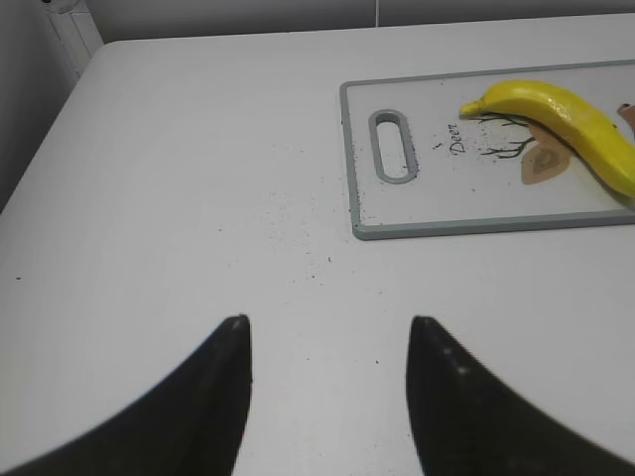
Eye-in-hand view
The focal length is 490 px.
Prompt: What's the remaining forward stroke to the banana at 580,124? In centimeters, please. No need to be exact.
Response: 35 cm

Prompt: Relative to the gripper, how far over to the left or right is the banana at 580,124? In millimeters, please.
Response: 235 mm to the right

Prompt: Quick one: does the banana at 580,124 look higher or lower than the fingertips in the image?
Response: higher

